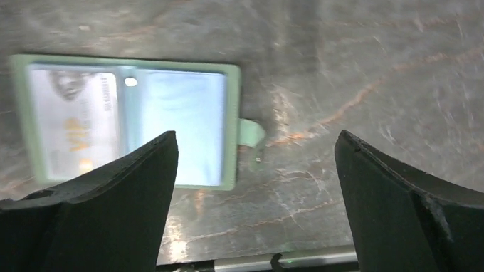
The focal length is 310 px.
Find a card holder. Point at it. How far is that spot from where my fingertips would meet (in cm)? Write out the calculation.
Where the fingertips would meet: at (256, 136), depth ≈ 15.0 cm
Card holder: at (127, 119), depth ≈ 22.7 cm
Ahead = object depth − fingertip depth = 22.7 − 15.0 = 7.7 cm
Right of the fingertips ≈ -9.6 cm
Down from the fingertips ≈ -0.4 cm
Straight-line distance = √(ahead² + right² + down²) = √(7.7² + (-9.6)² + (-0.4)²) = 12.3 cm
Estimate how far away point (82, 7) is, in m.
0.21
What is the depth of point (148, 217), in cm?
10.8
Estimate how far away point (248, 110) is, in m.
0.24
